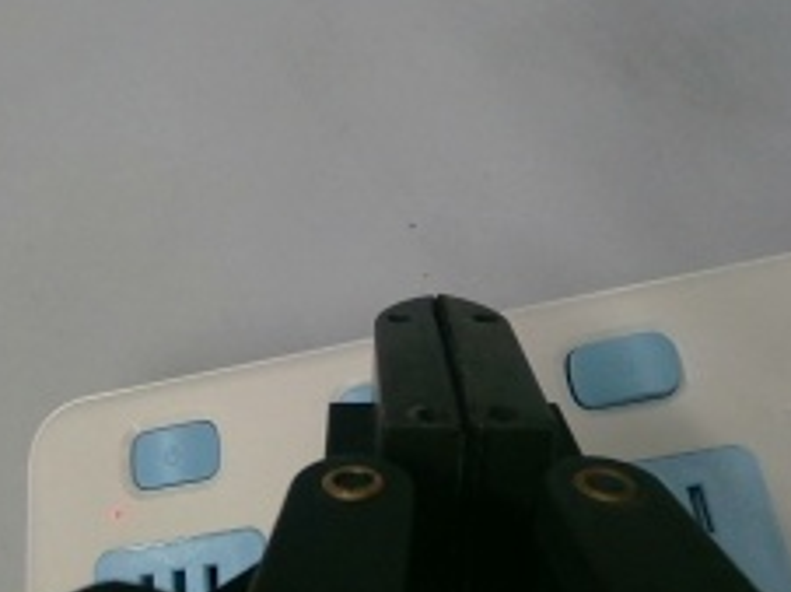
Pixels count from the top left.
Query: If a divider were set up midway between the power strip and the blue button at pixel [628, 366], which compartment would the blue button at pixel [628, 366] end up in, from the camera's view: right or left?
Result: Left.
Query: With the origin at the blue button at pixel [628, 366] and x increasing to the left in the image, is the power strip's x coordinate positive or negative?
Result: Negative.
